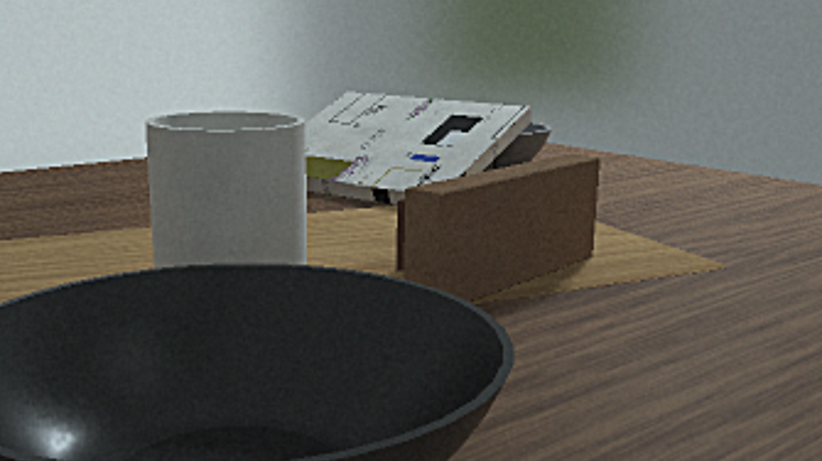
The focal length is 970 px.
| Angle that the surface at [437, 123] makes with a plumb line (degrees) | 69 |
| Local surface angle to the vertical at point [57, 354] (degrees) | 34 |
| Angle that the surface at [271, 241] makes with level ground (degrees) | 90 |
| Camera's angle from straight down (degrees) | 77 |
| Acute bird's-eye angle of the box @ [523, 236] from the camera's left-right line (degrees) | 50 |
